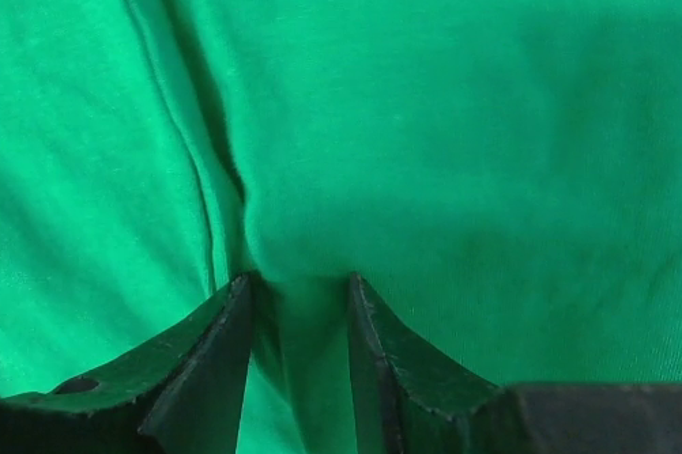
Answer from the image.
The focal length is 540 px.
### I need to center on the green cloth near (140, 102). Shift left or right? Answer in a sentence.
For alignment with the green cloth near (140, 102), the direction of travel is left.

### Compute the depth of the green cloth near (140, 102) in camera coordinates. Report lengths in metres. No need to be exact. Answer in a sentence.
The camera depth at the green cloth near (140, 102) is 0.14 m.

